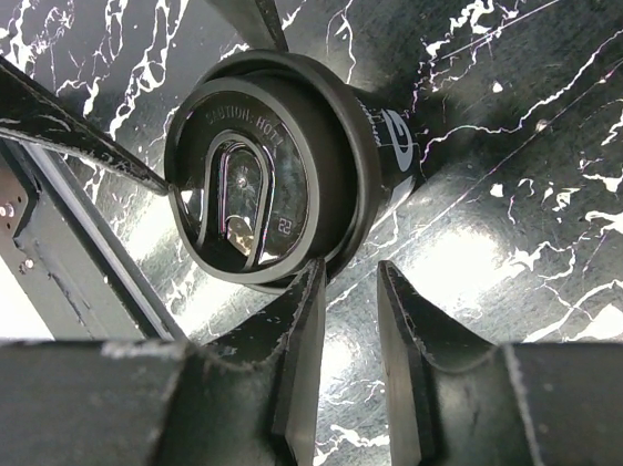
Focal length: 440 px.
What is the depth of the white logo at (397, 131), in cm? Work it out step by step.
Real span: about 2.6 cm
Endpoints: (391, 111), (410, 166)
Span in the image = sqrt((410 - 391)^2 + (166 - 111)^2) = 58 px
Distance from the camera = focal length * real span / span in the image = 440 * 2.6 / 58 = 19.7 cm
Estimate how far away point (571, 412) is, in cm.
3.1
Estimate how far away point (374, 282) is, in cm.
25.4
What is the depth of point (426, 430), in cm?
6.0
